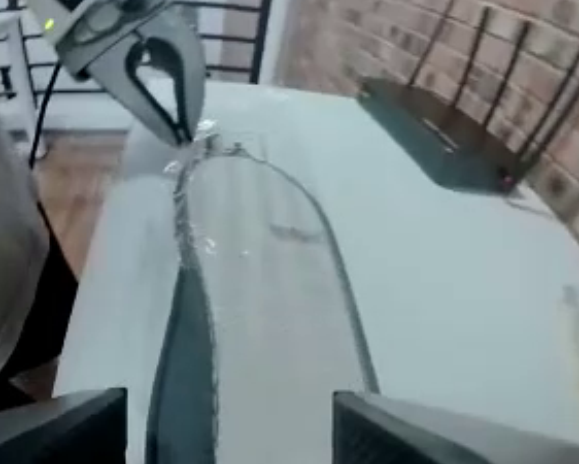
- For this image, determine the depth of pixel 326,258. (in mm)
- 241 mm
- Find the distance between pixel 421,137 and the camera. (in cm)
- 38.8 cm
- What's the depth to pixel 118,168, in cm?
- 25.6 cm
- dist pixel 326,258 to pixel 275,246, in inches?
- 1.6 in
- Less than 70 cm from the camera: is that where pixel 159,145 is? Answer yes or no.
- yes
